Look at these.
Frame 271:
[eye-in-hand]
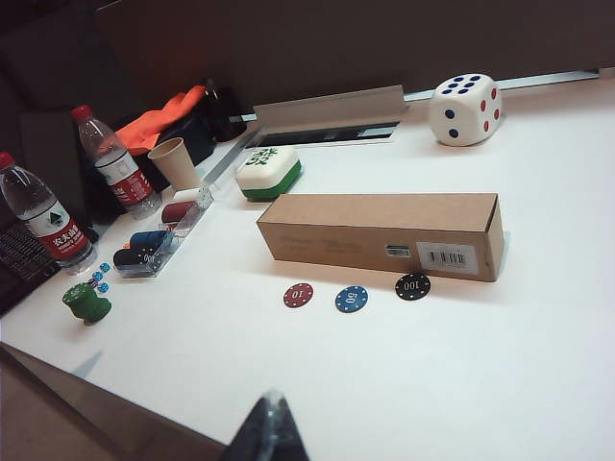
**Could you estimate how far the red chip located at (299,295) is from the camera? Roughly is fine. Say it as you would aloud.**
fifty-four centimetres

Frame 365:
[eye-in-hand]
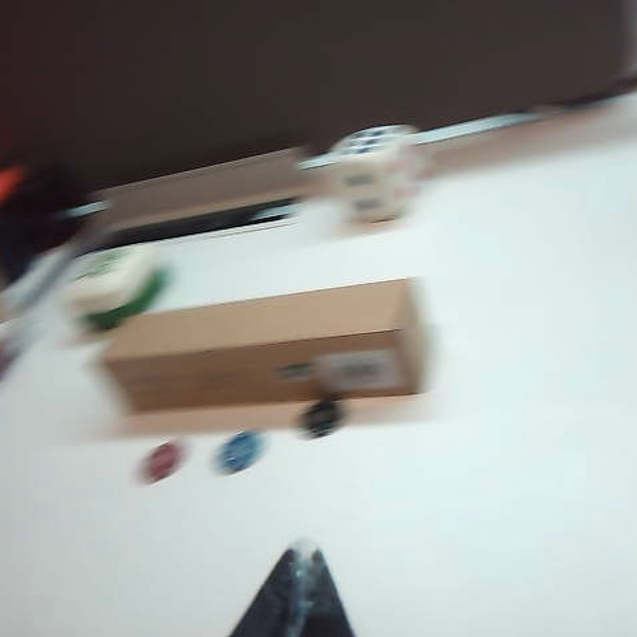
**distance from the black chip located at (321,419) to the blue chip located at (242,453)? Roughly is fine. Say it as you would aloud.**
seven centimetres

